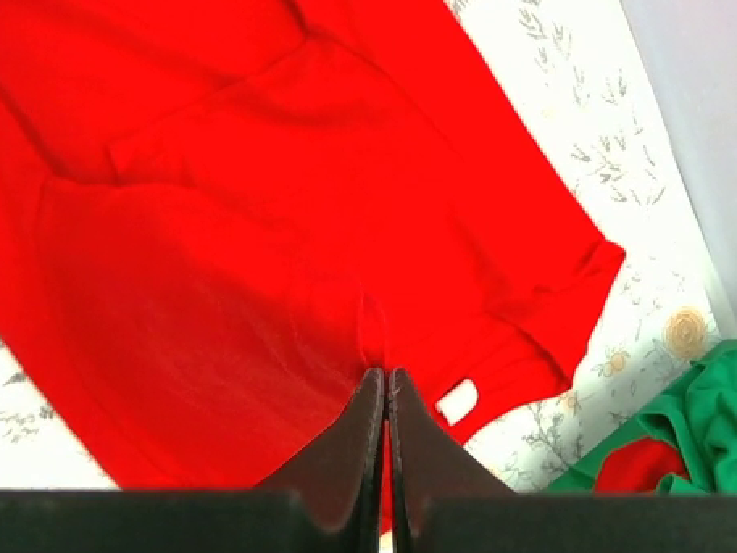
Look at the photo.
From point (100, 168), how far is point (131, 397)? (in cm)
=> 11.6 cm or so.
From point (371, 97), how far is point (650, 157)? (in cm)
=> 21.4 cm or so.
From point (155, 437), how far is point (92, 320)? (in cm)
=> 6.8 cm or so.
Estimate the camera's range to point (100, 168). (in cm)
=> I'd say 32.4 cm.
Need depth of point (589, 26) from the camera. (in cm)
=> That's 42.8 cm.
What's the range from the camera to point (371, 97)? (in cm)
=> I'd estimate 36.9 cm.
